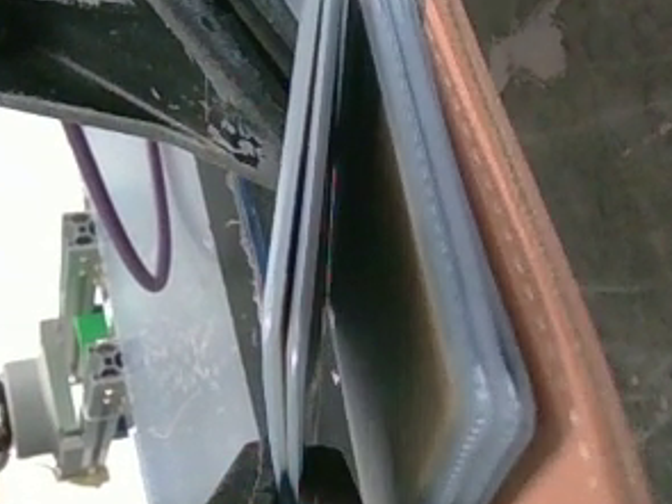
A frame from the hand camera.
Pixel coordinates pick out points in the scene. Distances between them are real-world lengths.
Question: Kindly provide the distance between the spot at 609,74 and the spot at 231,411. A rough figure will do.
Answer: 32 centimeters

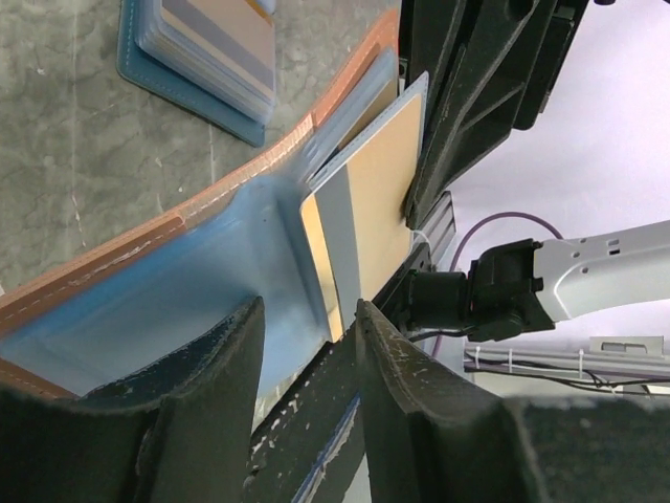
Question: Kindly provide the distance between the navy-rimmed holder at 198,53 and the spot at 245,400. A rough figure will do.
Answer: 17 centimeters

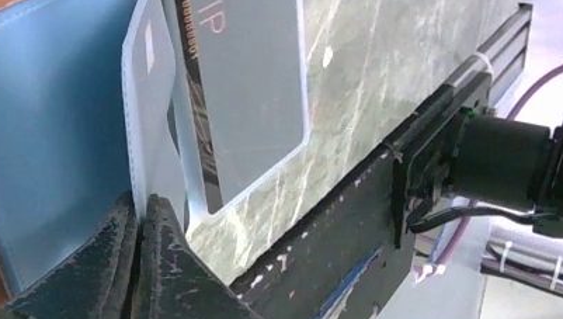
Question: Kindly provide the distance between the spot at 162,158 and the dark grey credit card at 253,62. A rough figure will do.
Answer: 5 centimeters

